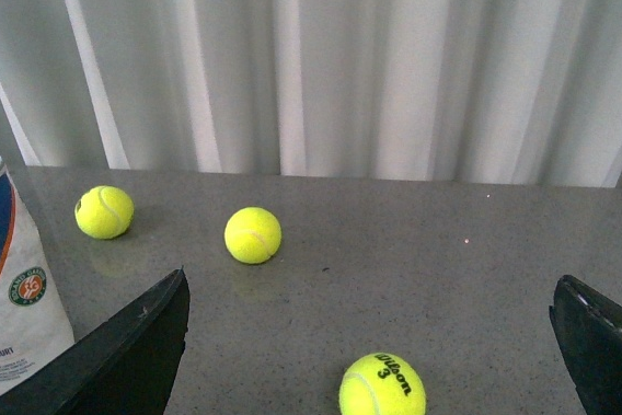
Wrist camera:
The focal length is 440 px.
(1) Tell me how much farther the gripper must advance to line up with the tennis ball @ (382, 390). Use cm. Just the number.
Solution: 12.4
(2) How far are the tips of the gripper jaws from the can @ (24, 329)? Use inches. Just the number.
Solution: 12.9
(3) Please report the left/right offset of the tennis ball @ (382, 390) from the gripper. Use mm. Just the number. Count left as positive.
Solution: -32
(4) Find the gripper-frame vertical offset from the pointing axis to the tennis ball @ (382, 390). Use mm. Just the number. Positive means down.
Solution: 217
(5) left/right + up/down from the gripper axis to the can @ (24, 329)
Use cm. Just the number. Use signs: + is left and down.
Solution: 23.1, 17.9
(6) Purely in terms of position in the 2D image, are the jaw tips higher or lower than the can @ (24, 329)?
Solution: higher
